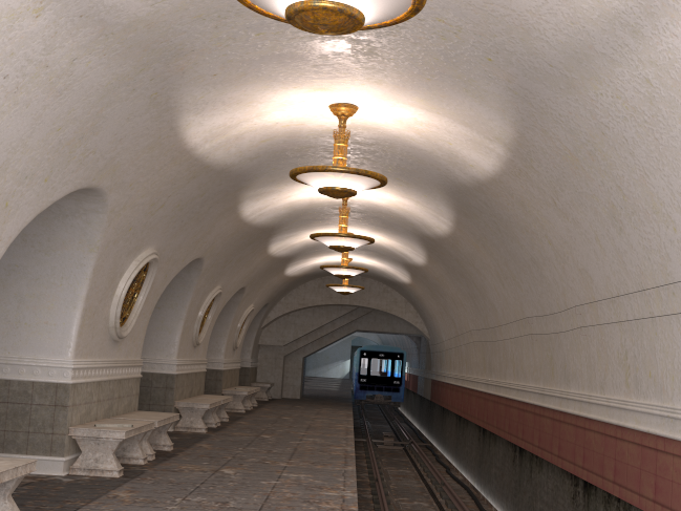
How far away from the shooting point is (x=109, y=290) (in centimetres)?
1088

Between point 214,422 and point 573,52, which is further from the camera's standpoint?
point 214,422

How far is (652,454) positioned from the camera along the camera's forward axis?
306 inches

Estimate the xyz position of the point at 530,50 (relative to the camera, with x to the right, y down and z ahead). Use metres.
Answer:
(1.35, -1.45, 6.61)

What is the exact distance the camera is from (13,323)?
1008 centimetres

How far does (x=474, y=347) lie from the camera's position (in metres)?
19.0

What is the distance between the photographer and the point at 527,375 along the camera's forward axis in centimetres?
1347

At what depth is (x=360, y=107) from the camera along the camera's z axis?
9.61m

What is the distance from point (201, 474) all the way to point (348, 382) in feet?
150

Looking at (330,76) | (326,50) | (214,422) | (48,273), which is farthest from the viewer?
(214,422)

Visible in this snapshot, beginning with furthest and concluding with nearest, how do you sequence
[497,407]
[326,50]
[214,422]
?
1. [214,422]
2. [497,407]
3. [326,50]

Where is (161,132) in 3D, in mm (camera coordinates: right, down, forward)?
(-1666, -1138, 8787)

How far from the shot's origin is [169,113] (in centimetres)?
846

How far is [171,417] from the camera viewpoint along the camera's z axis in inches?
496

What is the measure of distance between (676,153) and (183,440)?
1026 cm

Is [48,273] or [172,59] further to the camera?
[48,273]

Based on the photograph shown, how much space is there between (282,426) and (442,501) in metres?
3.66

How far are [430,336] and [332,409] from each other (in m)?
4.30

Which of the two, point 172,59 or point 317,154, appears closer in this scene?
point 172,59

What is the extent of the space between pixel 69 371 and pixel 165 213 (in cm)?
225

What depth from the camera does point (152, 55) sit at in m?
7.09

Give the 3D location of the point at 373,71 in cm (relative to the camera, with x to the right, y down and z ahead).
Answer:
(29, -164, 839)

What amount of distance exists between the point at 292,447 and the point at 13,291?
5.76 m
